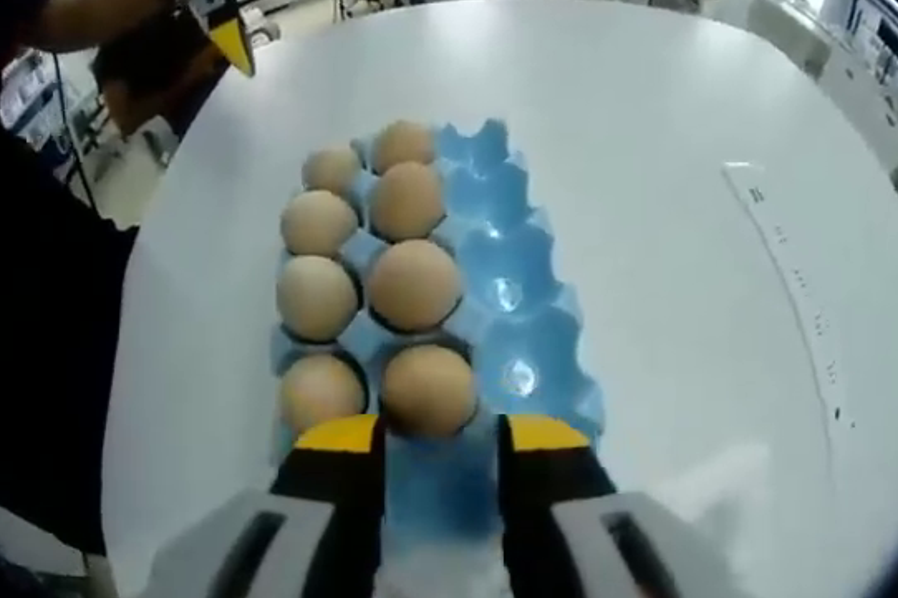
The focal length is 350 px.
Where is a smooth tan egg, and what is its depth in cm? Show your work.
Position in the image: (317, 300)
Endpoints: (317, 257), (317, 342)
Apparent size = 342 − 257 = 85 px
Actual size ≈ 3.8 cm
Depth = focal length × actual size / apparent size = 350 × 3.8 / 85 = 15.6 cm
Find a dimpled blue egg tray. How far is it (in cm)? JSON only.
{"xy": [512, 325], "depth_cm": 15.2}
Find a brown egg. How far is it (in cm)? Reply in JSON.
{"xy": [428, 381], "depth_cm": 11.8}
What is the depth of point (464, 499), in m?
0.11
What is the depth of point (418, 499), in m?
0.12
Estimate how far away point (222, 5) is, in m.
0.16
